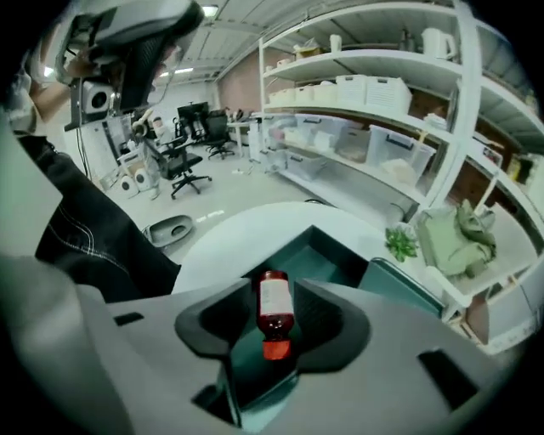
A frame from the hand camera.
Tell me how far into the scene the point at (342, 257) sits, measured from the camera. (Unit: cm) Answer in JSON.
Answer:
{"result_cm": 19.3}
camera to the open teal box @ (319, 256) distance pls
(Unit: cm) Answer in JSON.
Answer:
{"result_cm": 23.1}
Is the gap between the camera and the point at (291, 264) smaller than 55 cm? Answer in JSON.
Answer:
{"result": true}
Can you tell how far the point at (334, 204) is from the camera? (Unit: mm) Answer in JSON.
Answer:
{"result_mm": 1190}
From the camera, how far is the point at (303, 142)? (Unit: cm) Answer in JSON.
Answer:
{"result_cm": 111.2}
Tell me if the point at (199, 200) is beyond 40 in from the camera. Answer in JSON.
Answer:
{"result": true}
